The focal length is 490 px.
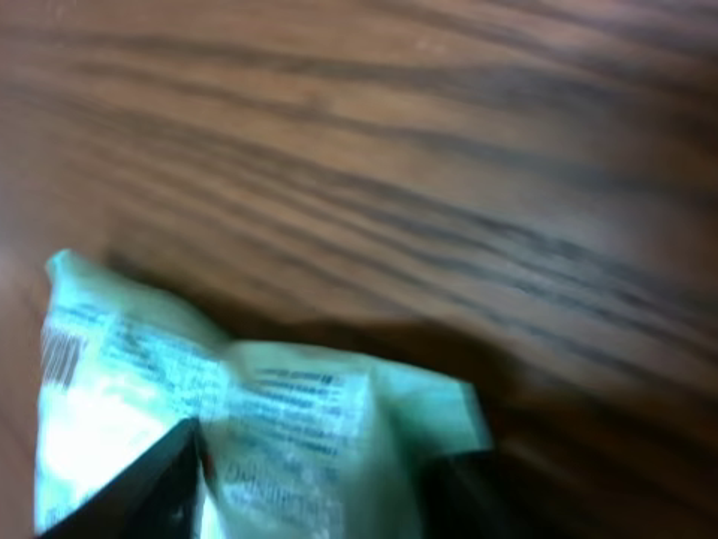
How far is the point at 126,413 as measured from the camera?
0.10 metres

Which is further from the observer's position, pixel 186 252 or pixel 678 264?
pixel 186 252

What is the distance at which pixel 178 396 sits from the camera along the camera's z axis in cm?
9.1

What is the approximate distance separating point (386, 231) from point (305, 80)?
1.45 inches

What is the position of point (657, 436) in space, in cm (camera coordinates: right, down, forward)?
(4.6, 2.6, 7.9)

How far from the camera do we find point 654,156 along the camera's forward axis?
0.07 meters

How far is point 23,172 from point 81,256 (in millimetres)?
45

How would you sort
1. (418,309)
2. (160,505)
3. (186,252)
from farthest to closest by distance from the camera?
1. (186,252)
2. (418,309)
3. (160,505)

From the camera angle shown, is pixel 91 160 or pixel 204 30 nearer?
pixel 204 30

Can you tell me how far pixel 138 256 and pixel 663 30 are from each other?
128 mm

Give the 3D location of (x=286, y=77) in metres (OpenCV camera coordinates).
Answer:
(-0.016, -0.042, 0.104)

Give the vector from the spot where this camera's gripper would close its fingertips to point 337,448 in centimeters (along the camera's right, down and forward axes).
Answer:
(0.6, -0.6, -1.7)

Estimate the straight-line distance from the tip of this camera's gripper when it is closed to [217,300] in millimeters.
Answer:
46

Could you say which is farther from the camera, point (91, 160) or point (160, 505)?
point (91, 160)

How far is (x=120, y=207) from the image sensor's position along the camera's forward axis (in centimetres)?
13.8

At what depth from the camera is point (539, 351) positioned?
8.6 cm

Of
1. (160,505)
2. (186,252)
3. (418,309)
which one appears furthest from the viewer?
(186,252)

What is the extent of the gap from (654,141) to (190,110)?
9.9cm

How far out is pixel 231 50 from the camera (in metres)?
0.11

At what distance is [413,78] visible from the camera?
3.57 inches

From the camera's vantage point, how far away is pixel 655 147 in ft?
0.24

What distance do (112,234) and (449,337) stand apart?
0.347ft

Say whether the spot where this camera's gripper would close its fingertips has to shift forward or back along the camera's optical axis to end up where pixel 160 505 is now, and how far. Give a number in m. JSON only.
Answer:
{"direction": "back", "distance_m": 0.027}

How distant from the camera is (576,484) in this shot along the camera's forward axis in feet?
0.28

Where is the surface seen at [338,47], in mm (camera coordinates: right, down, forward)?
(-4, -45, 97)

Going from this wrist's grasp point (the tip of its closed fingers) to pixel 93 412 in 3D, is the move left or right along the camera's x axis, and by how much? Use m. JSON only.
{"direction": "left", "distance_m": 0.049}
